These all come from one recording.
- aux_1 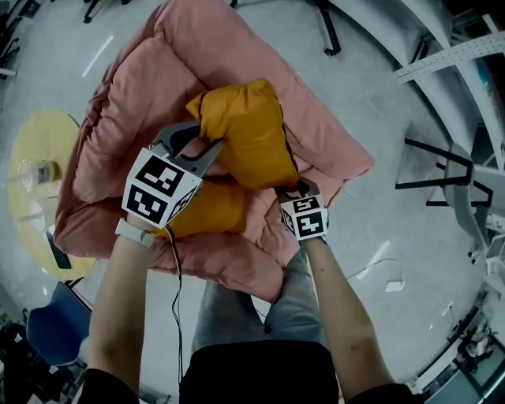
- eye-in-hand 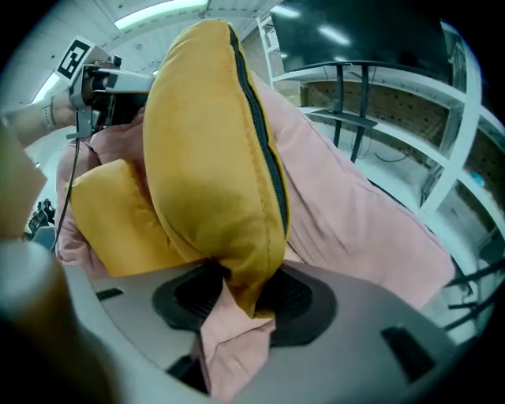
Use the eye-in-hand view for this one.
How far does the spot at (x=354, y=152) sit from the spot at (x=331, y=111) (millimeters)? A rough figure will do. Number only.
400

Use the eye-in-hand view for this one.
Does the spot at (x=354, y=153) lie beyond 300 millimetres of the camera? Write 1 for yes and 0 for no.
1

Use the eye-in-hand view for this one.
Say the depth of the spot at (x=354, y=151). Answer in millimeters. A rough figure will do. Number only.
756

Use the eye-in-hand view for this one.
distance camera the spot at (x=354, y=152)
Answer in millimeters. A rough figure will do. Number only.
762

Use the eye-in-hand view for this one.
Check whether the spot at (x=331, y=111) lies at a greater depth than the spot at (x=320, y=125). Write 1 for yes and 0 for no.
0

